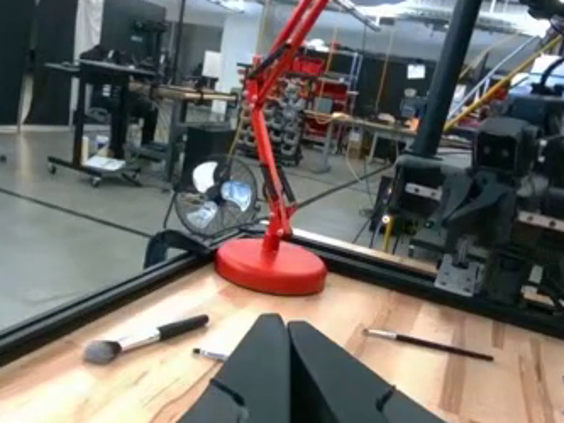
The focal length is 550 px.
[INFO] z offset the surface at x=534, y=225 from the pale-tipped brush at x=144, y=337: 12.2 cm.
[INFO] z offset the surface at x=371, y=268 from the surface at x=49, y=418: 31.5 cm.
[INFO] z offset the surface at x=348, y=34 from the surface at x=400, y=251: 340.6 cm.
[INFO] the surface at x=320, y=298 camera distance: 53.7 cm.
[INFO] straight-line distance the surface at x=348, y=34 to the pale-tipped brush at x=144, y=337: 401.6 cm.
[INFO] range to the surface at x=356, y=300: 54.6 cm.
